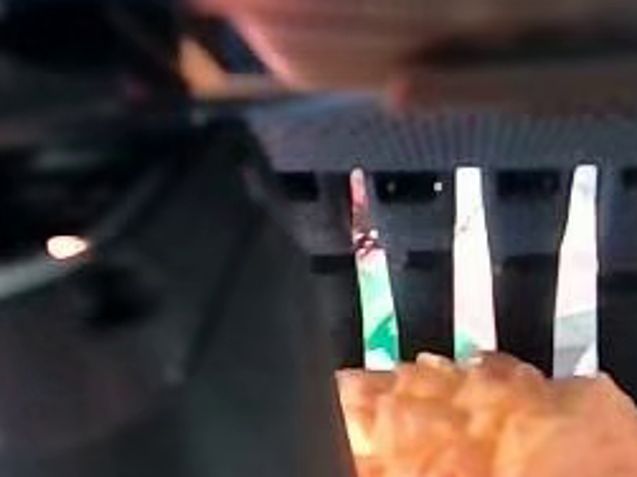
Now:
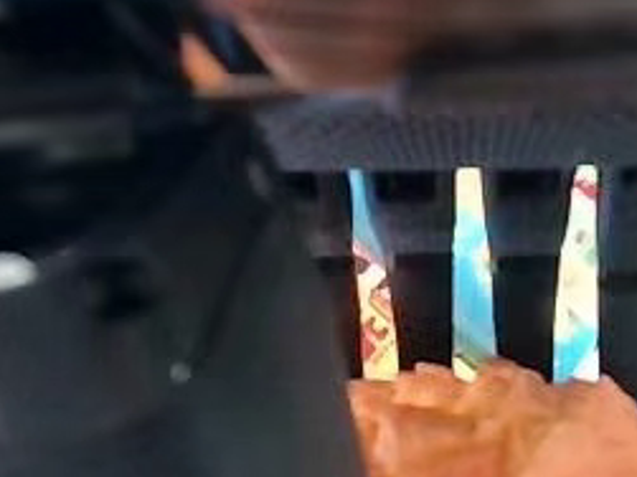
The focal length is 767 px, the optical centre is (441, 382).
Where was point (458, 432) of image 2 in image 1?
moved
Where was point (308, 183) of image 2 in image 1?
on the gripper
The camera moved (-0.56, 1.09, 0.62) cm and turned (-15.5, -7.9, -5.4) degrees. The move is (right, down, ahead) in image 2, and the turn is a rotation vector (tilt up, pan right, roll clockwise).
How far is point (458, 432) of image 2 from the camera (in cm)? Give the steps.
Same point in image 1: it moved, so can't triangulate
Estimated depth ≈ 10.7 cm
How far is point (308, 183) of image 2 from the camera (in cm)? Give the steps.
Same point in image 1: it moves with the camera, so can't triangulate
Estimated depth ≈ 11.8 cm
